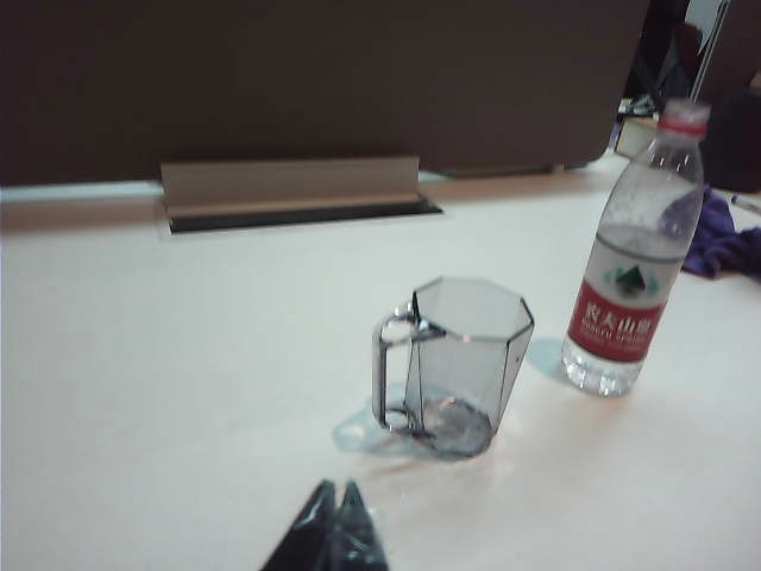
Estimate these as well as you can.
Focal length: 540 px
What's the actual width across the mug at (463, 363)? 0.098 m.
How far away from the viewer does the bottle at (630, 255) sit? 0.392 m.
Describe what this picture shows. A clear mug with a handle and a partly filled plastic water bottle stand on a white table in front of a dark panel, with the dark tip of a gripper at the bottom edge.
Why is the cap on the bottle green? The bottle's cap is red, not green.
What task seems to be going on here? Possibly reaching for the mug or pouring water into it.
The bottle at (630, 255) length? 0.230 m.
